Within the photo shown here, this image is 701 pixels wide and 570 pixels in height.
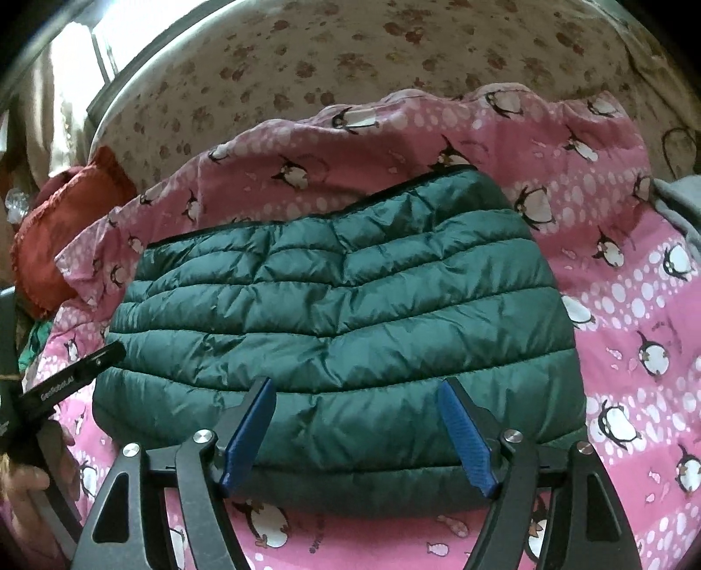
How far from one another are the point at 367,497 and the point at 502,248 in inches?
6.97

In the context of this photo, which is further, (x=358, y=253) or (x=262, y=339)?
(x=358, y=253)

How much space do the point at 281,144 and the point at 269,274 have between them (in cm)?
17.9

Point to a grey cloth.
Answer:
(684, 206)

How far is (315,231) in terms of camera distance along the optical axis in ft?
0.776

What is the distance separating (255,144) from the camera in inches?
10.59

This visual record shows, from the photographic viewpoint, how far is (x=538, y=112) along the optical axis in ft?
0.653

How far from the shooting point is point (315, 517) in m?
0.140

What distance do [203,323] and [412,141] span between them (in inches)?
10.29

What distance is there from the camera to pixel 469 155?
241 millimetres

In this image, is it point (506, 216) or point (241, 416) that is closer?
point (241, 416)

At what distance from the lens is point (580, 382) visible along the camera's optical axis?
0.112 meters

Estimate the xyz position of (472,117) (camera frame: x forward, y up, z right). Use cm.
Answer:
(22.7, 21.9, 13.6)

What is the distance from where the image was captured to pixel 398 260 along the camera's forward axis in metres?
0.195

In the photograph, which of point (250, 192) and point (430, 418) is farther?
point (250, 192)

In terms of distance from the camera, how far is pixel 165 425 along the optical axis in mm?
144

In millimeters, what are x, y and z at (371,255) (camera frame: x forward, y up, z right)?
(210, 43, 14)

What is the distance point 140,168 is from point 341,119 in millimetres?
455
